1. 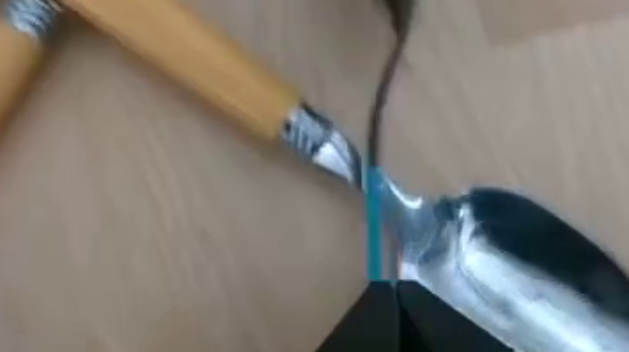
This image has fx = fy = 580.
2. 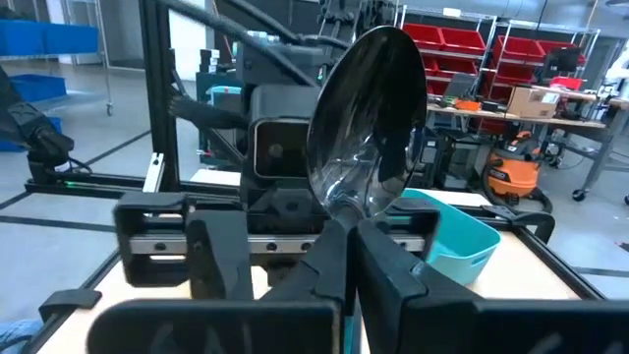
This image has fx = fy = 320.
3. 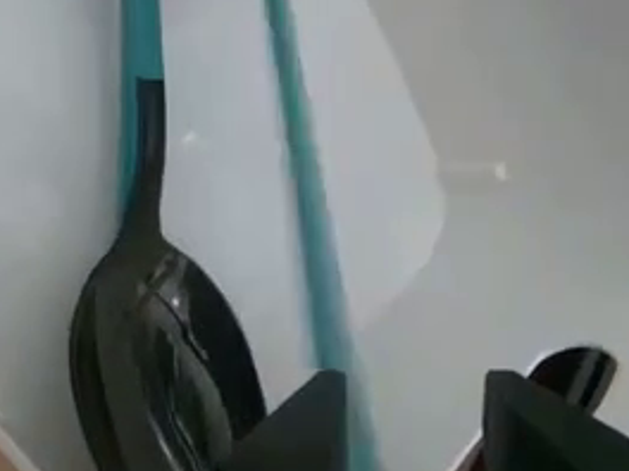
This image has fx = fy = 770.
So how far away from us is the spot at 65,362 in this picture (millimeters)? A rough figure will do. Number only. 150
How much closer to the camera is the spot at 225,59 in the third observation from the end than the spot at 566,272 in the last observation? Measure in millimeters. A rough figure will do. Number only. 43
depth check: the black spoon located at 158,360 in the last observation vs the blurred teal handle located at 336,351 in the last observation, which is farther blurred teal handle
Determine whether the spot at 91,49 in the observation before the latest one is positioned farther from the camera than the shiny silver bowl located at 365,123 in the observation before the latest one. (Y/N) Y.
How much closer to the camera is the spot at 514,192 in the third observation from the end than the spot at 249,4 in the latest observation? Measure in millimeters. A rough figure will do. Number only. 33
